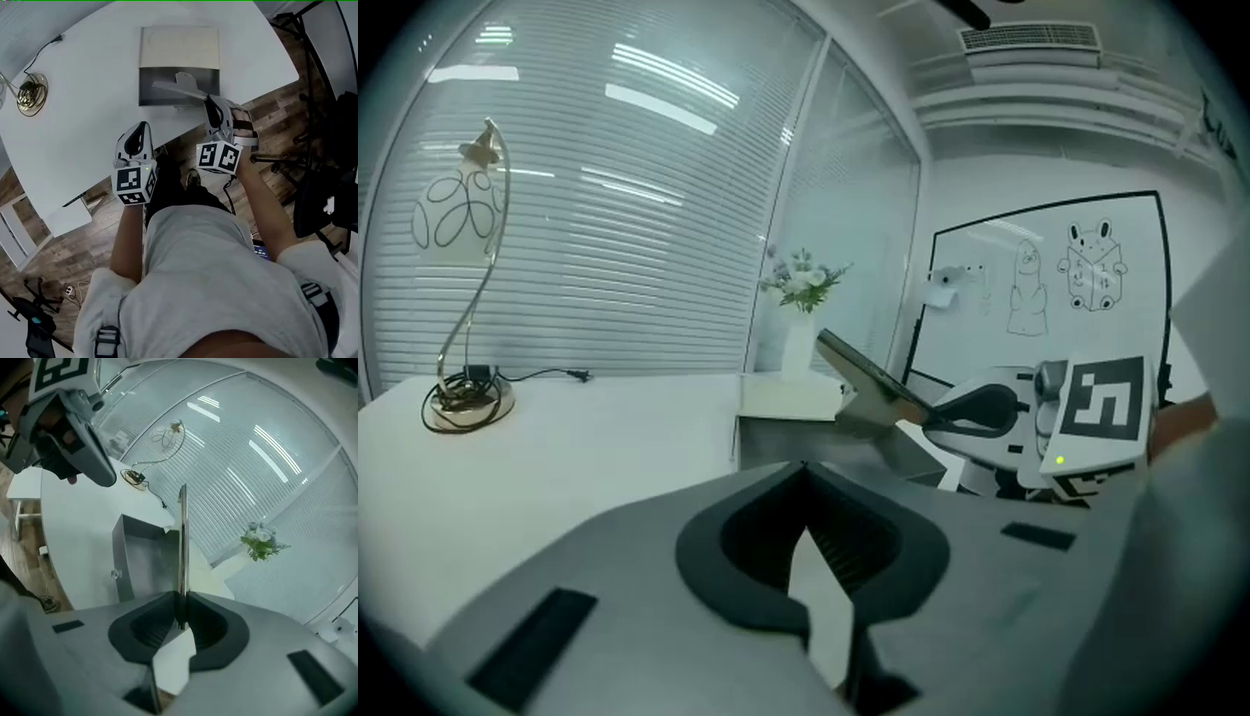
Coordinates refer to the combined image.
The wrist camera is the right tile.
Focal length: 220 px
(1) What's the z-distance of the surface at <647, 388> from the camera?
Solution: ~423 millimetres
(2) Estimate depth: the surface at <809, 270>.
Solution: ~509 millimetres
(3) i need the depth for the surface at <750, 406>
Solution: ~282 millimetres
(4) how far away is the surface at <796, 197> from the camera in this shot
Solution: ~647 millimetres
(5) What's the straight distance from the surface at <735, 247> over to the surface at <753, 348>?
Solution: ~309 millimetres
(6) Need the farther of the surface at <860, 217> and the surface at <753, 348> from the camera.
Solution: the surface at <860, 217>
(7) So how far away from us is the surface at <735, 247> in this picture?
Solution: ~574 millimetres
